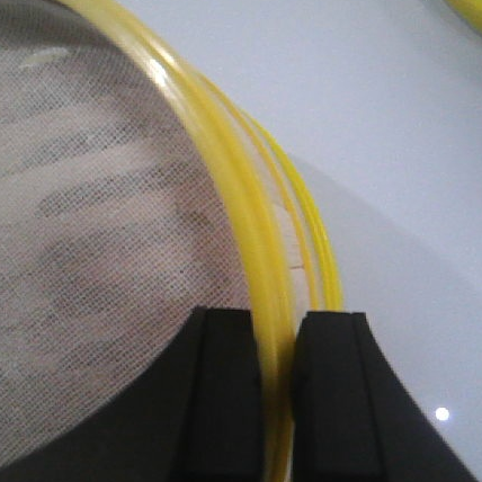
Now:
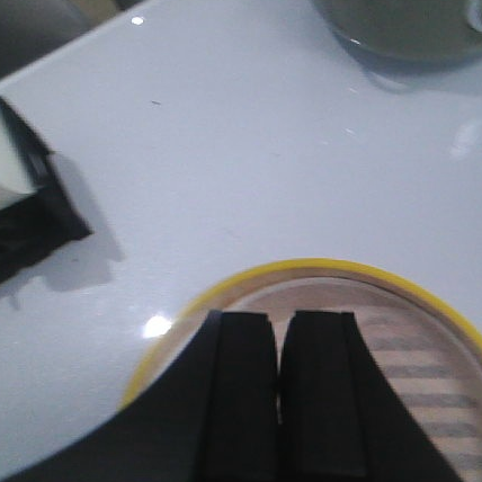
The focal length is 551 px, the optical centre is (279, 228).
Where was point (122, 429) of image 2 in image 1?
on the gripper
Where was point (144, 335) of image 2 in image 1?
out of view
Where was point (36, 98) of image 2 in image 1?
out of view
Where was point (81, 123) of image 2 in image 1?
out of view
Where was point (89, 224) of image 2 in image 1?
out of view
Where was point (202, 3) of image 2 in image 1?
out of view
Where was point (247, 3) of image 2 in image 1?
out of view
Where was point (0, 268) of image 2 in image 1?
out of view
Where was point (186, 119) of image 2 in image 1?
out of view
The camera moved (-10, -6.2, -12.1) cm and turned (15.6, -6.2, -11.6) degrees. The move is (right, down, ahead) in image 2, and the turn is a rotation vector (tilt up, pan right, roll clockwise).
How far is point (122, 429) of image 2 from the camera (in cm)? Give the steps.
Same point in image 1: it moves with the camera, so can't triangulate
Depth ≈ 7.4 cm
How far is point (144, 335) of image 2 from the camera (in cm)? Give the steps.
Same point in image 1: out of view, so can't triangulate
Depth ≈ 45.0 cm
